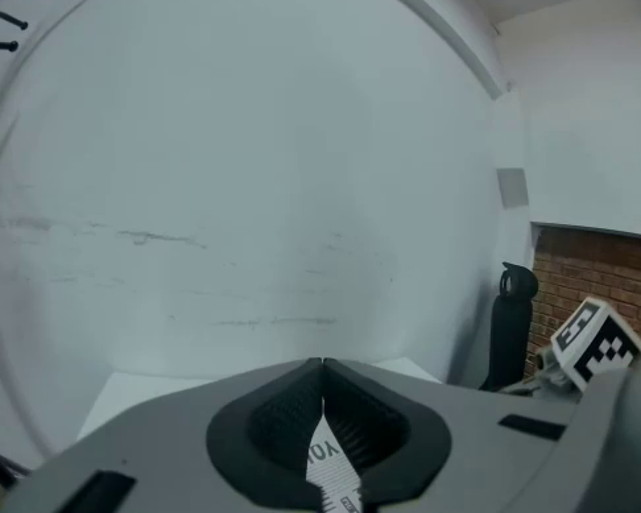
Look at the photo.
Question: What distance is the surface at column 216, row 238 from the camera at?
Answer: 0.34 m

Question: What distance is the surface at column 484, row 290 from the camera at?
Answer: 0.87 m

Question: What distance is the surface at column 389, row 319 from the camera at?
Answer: 0.55 m

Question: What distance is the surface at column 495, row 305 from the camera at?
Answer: 0.65 m

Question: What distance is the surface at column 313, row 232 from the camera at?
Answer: 0.41 m

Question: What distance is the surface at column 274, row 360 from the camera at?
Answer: 0.41 m

